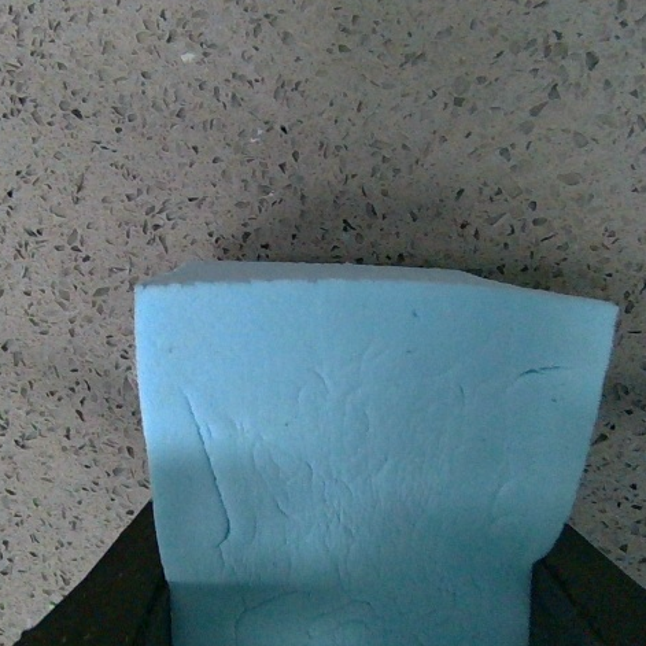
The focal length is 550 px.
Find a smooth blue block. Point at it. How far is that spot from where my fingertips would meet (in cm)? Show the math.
Where the fingertips would meet: pixel (318, 457), depth ~ 10.0 cm
Smooth blue block: pixel (366, 431), depth ~ 6.5 cm
Ahead = object depth - fingertip depth = 6.5 - 10.0 = -3.5 cm
Right of the fingertips ~ 0.3 cm
Down from the fingertips ~ -1.1 cm
Distance = sqrt(ahead**2 + right**2 + down**2) = sqrt((-3.5)**2 + 0.3**2 + (-1.1)**2) = 3.7 cm
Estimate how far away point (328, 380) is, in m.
0.064
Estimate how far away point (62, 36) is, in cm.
12.2
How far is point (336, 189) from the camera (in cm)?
12.0
